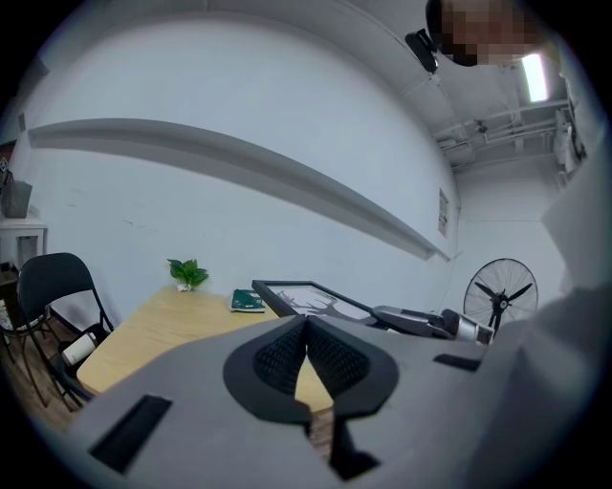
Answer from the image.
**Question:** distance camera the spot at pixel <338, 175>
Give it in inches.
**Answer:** 29.3 in

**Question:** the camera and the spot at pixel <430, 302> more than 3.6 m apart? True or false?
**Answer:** false

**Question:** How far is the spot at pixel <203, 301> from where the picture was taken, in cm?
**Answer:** 57.2 cm

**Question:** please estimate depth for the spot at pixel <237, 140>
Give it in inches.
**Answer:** 21.5 in

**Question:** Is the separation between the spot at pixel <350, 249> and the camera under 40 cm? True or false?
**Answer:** false

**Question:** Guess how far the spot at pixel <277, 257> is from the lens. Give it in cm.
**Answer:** 80.5 cm

